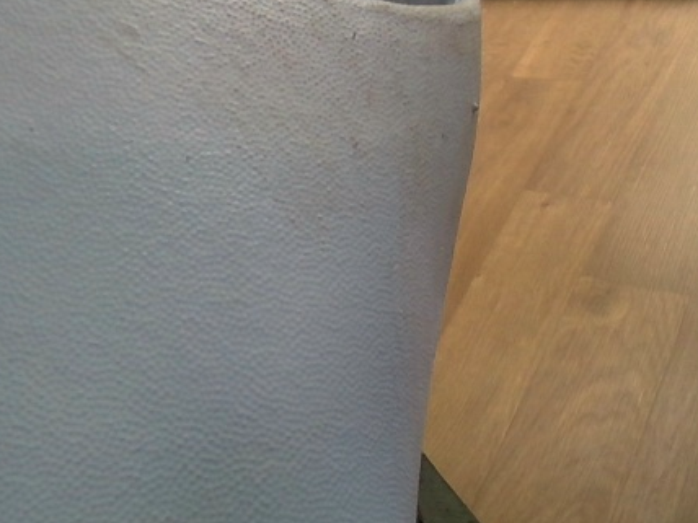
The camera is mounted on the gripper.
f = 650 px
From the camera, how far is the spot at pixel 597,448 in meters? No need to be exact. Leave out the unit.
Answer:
0.53
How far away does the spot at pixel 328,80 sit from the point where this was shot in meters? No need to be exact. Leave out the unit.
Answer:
0.07
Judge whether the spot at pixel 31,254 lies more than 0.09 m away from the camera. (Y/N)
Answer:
N
